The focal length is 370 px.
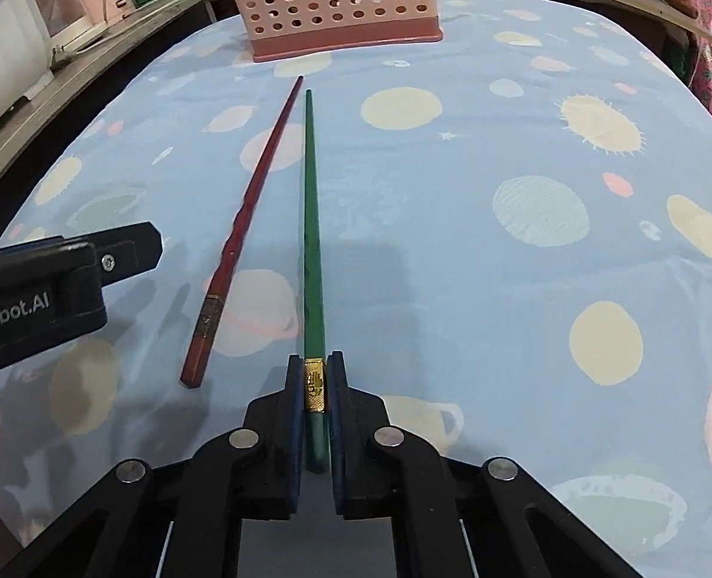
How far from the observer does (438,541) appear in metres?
0.05

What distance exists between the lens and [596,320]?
12.3cm

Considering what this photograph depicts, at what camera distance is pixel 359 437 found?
83mm

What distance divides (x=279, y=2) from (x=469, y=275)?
291 millimetres

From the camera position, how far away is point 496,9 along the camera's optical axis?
0.33 meters

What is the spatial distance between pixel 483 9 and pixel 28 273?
1.599 feet

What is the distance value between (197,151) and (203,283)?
0.390 ft

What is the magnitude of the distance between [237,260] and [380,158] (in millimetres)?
92

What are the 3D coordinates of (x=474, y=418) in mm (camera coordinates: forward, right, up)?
(114, 40, -43)

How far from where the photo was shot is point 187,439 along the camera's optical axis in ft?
0.40

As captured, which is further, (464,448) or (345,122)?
(345,122)

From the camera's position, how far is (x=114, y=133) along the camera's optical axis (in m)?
0.28

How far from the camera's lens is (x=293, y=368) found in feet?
0.37

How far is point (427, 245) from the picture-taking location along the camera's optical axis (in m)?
0.15

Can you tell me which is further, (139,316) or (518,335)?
(139,316)

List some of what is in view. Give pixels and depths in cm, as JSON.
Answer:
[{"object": "red chopstick", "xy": [237, 235], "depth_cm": 17.0}]

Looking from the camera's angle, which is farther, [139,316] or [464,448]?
[139,316]

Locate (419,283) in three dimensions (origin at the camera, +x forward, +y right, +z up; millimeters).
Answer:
(145, 26, 2)
